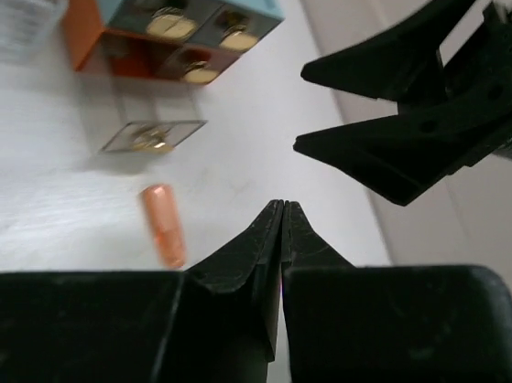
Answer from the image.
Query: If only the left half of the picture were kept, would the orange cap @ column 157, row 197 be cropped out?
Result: no
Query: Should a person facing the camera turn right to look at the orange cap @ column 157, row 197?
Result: yes
